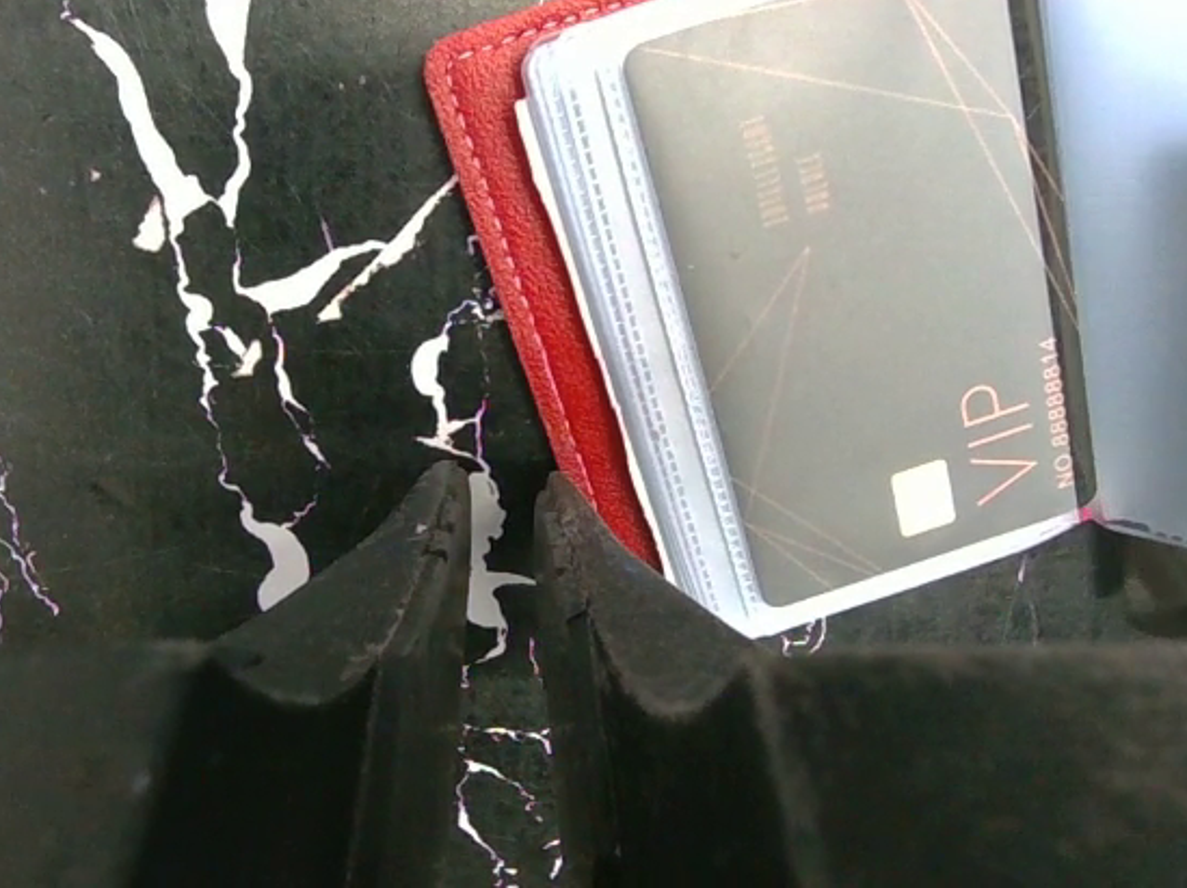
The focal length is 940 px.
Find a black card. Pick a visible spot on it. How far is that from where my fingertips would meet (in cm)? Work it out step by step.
Where the fingertips would meet: pixel (497, 490), depth ≈ 14.9 cm
Black card: pixel (844, 132), depth ≈ 12.3 cm
Ahead = object depth - fingertip depth = 12.3 - 14.9 = -2.6 cm
Right of the fingertips ≈ 4.6 cm
Down from the fingertips ≈ -5.0 cm
Distance = sqrt(ahead^2 + right^2 + down^2) = sqrt((-2.6)^2 + 4.6^2 + (-5.0)^2) = 7.3 cm
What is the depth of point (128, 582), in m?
0.15
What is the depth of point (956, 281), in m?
0.13
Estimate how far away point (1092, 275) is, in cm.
13.2
